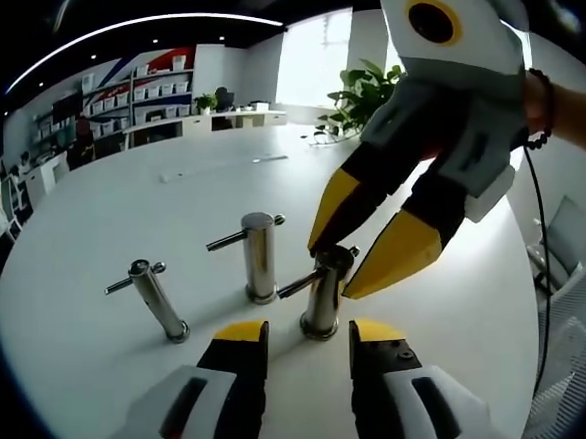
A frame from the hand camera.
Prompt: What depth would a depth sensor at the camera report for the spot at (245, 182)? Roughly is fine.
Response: Around 34 cm.

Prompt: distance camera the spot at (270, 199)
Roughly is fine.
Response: Around 30 cm.

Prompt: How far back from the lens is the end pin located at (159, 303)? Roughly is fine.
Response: Around 9 cm.

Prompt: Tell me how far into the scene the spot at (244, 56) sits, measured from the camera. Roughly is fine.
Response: Around 412 cm.

